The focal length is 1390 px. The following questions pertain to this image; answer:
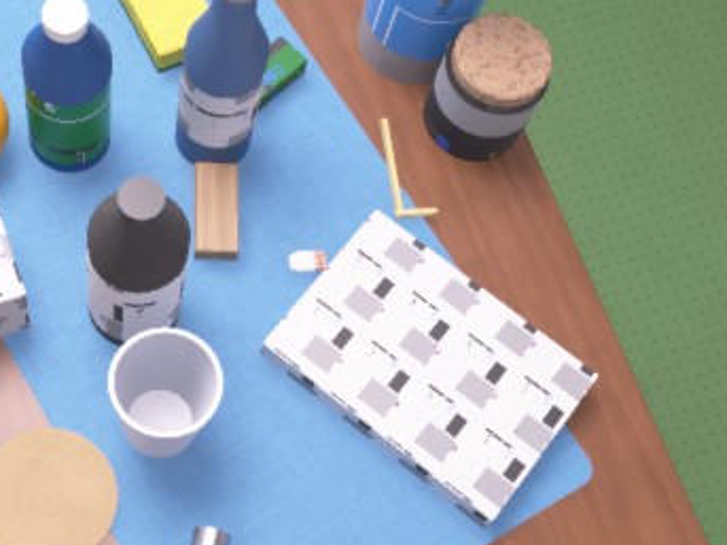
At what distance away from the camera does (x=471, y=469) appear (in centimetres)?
100.7

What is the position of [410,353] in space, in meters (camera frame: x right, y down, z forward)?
(0.034, 0.059, 1.032)

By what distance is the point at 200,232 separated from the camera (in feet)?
3.432

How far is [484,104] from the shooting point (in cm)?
105.2

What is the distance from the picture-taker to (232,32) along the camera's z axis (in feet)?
3.047

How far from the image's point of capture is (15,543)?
37.36 inches

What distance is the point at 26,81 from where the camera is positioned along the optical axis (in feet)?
3.169

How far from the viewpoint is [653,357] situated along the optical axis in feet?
6.929

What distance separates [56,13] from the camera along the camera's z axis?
91.5cm

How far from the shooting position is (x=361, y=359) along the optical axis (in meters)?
1.023
